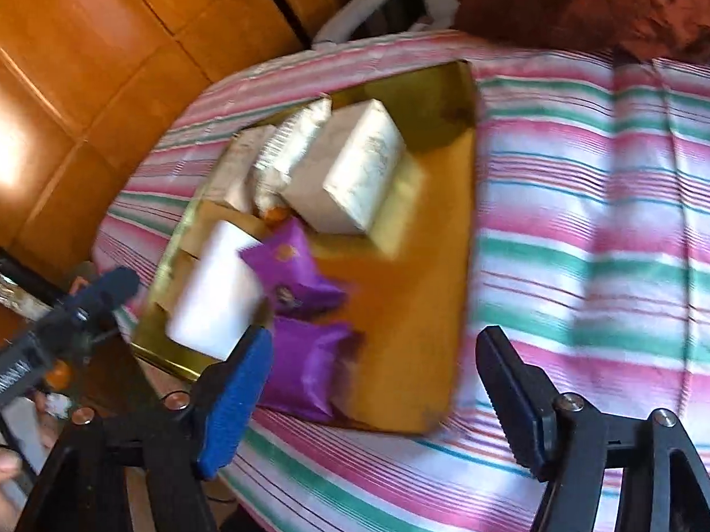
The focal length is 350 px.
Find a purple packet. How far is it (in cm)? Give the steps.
Position in the image: (296, 290)
Opposite edges: (269, 238), (317, 314)
Span in pixels = sqrt((317 - 269)^2 + (314 - 238)^2) = 90 px
Actual span: about 6.2 cm
Depth = focal length * actual span / span in pixels = 350 * 6.2 / 90 = 24.1 cm
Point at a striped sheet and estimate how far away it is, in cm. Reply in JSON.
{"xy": [643, 259], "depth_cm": 16.5}
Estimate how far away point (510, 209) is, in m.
0.224
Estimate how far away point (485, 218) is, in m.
0.228
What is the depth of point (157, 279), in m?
0.280
